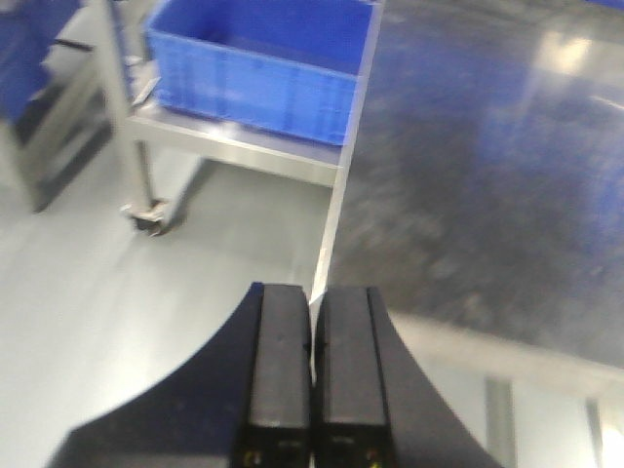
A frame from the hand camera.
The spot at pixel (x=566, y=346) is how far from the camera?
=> roughly 29.6 cm
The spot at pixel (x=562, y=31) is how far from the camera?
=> roughly 59.0 cm
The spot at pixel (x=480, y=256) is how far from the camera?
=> roughly 33.3 cm
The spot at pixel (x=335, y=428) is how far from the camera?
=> roughly 7.9 cm
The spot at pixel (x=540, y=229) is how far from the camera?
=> roughly 35.9 cm
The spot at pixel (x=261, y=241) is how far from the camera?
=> roughly 98.7 cm
